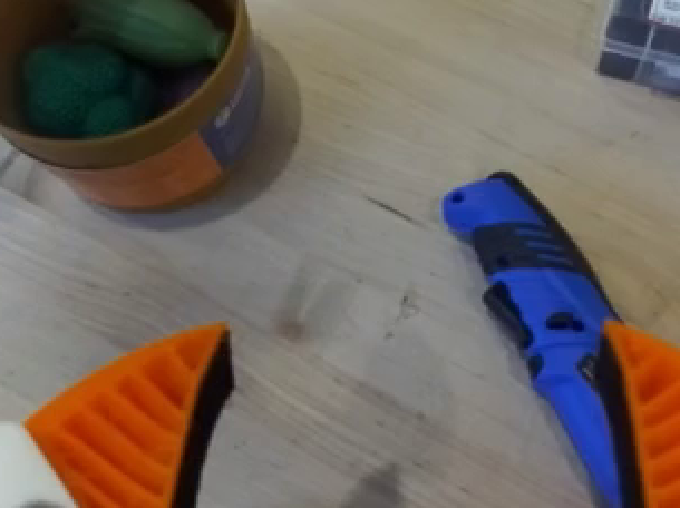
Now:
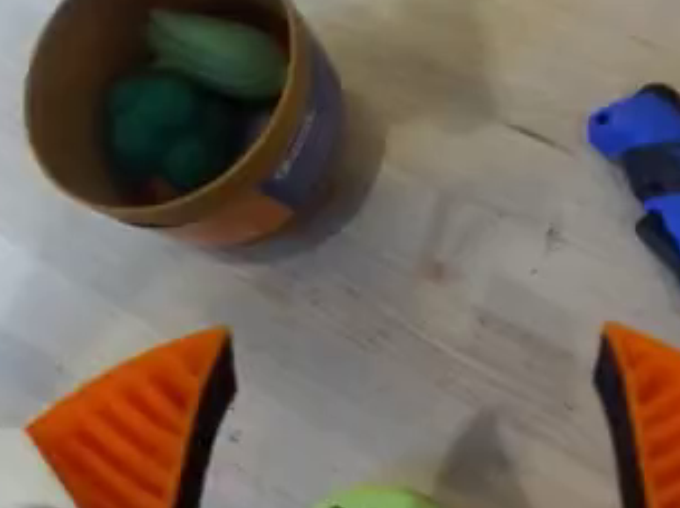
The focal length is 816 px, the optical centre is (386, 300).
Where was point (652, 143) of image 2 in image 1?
[498, 223]
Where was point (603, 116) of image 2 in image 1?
[457, 196]
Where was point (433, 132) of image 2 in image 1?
[297, 200]
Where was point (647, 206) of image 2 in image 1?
[494, 278]
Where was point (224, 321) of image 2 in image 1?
[69, 372]
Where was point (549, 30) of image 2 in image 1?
[408, 118]
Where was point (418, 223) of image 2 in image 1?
[278, 284]
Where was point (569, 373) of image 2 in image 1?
[420, 433]
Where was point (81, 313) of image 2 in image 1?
out of view
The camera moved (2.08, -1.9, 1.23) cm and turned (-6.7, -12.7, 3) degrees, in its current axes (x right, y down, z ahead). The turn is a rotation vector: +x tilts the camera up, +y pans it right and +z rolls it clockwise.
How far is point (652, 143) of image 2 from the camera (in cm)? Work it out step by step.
Same point in image 1: (498, 223)
Lens distortion: small
With the camera's turn undone = (498, 223) rotated by (6.7, 12.7, -3) degrees = (688, 106)
Parallax in y = 106 - 143 = -37 px
Pixels from centre = 106 - 300 = -194 px
Depth = (focal length * move down - pixels from centre * move ahead) / parallax = (816 * (-1.9) - (-194) * 1.23) / (-37) = (-1550.4 - (-238.62)) / (-37) = -1311.78 / (-37) = 35.5 cm
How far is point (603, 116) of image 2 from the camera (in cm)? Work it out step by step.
Same point in image 1: (457, 196)
Lens distortion: small
With the camera's turn undone = (457, 196) rotated by (6.7, 12.7, -3) degrees = (641, 81)
Parallax in x = 641 - 603 = 38 px
Pixels from centre = 641 - 386 = 255 px
Depth = (focal length * move right - pixels from centre * move ahead) / parallax = (816 * 2.08 - 255 * 1.23) / 38 = (1697.28 - 313.65) / 38 = 1383.63 / 38 = 36.4 cm
